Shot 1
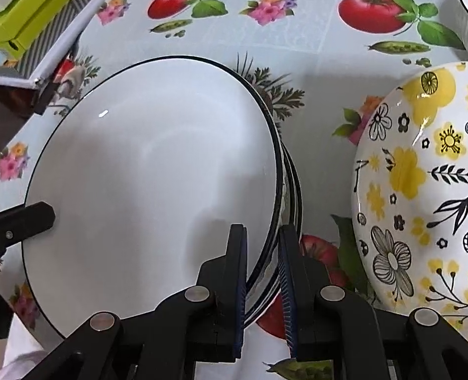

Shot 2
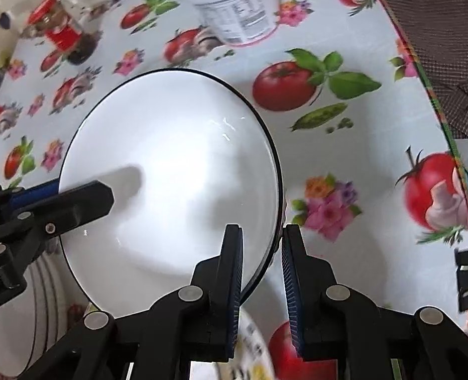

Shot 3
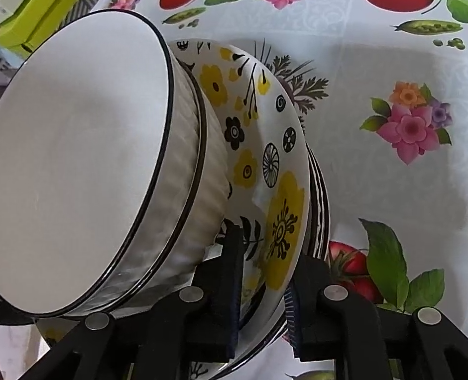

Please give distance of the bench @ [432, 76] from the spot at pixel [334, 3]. 10.7 cm
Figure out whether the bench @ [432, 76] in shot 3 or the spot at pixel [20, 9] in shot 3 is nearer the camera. the bench @ [432, 76] in shot 3
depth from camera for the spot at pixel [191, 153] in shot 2 16.6 cm
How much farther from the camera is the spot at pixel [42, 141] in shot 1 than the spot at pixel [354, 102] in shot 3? 12.5 cm
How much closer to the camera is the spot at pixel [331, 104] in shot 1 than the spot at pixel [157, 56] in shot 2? 17.9 cm
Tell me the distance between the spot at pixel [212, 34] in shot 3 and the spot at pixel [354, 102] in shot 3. 15.4 cm
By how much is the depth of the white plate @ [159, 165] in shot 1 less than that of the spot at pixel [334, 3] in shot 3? 3.2 cm
